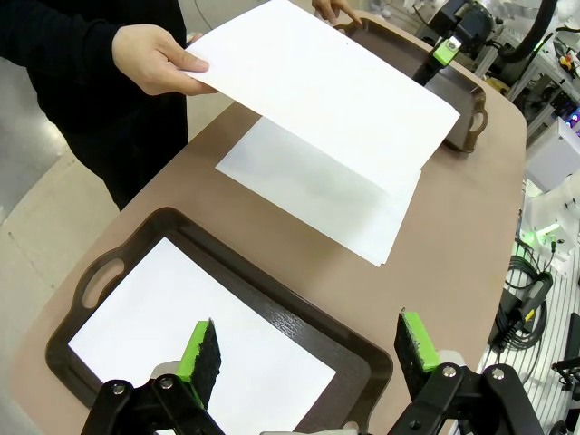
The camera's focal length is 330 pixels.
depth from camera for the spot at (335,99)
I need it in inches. Roughly 13.8 inches from the viewpoint.
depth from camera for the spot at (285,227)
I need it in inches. Roughly 18.8 inches from the viewpoint.
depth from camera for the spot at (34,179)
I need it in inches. Roughly 53.5 inches from the viewpoint.
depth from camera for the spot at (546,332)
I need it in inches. Roughly 24.7 inches from the viewpoint.
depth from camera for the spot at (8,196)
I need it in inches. Roughly 50.7 inches from the viewpoint.
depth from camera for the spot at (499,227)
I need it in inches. Roughly 21.8 inches from the viewpoint.
